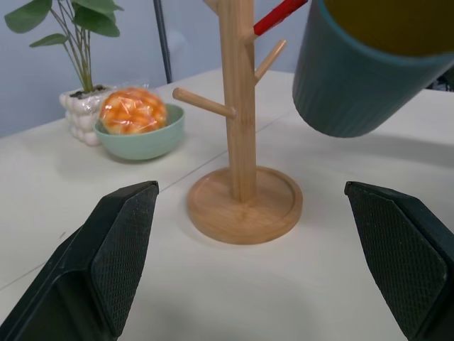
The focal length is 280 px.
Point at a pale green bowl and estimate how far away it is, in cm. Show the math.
Position in the image: (147, 145)
Edge pixels: (104, 144), (183, 125)
Span in the image = sqrt((183 - 104)**2 + (144 - 125)**2) = 81 px
Physical span ~ 11.2 cm
Distance = focal length * physical span / span in the image = 280 * 11.2 / 81 = 38.7 cm
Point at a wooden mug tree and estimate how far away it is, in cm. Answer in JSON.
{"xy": [245, 202], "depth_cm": 29.7}
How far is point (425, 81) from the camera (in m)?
0.136
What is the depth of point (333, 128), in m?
0.191
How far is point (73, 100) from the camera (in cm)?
46.4
